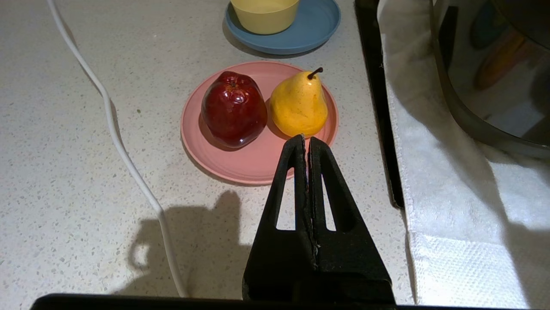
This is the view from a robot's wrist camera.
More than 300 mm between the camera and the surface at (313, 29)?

yes

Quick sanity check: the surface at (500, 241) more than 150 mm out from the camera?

yes

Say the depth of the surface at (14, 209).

Its depth is about 292 mm.

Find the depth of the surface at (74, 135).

Somewhere near 343 mm.

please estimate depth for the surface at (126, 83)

The surface at (126, 83) sits about 392 mm away.

